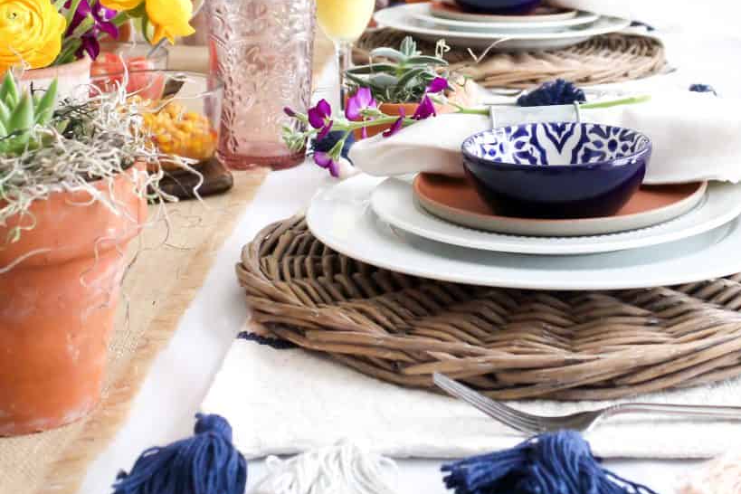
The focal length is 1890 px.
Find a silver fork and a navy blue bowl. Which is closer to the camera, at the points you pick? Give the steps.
Silver fork: pixel (647, 405), depth: about 87.2 cm
Navy blue bowl: pixel (556, 167), depth: about 98.2 cm
Comparison: 87.2 < 98.2
Closer to the camera: silver fork
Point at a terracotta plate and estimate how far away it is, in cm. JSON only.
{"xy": [485, 220], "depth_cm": 100.4}
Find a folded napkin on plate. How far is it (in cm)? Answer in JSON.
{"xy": [689, 147], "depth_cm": 107.5}
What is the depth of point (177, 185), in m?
1.255
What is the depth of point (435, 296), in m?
0.980
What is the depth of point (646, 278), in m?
0.945
